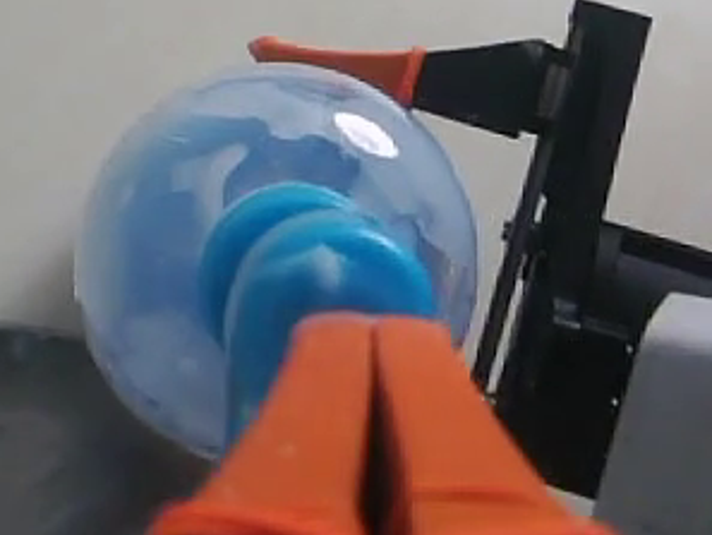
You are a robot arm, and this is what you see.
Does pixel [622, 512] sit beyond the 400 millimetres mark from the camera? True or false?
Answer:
false
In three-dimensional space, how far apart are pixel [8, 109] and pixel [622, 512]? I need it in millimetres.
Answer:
272
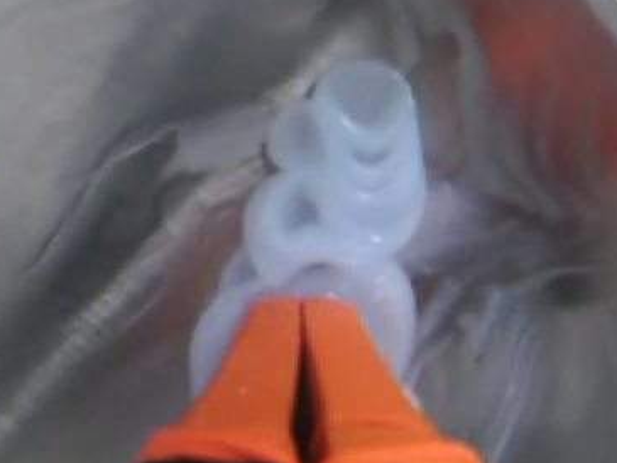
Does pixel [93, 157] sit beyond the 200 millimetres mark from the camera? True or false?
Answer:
false
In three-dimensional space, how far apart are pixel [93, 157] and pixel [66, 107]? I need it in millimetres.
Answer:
8
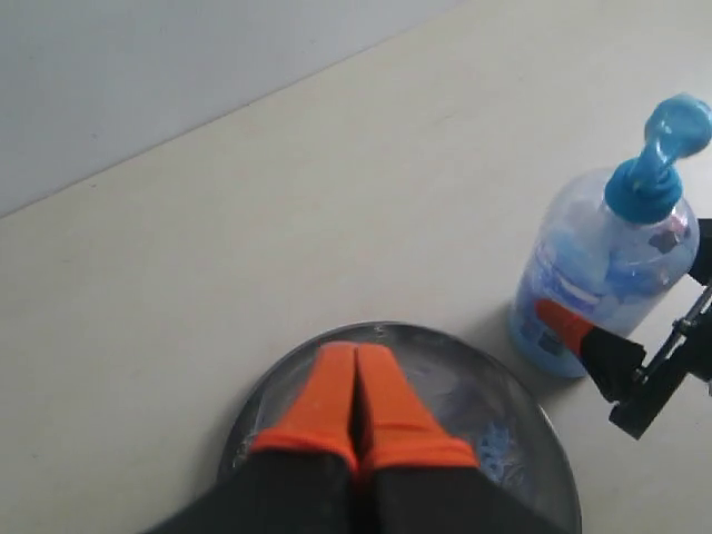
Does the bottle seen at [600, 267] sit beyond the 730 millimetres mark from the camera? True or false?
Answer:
false
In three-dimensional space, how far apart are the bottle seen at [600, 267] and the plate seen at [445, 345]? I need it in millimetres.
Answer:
154
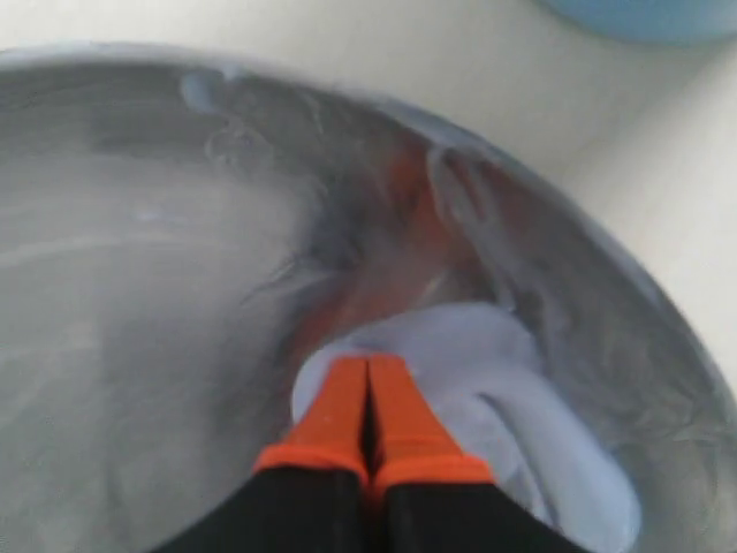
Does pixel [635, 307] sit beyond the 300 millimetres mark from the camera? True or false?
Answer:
false
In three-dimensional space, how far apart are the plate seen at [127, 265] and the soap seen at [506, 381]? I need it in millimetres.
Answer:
85
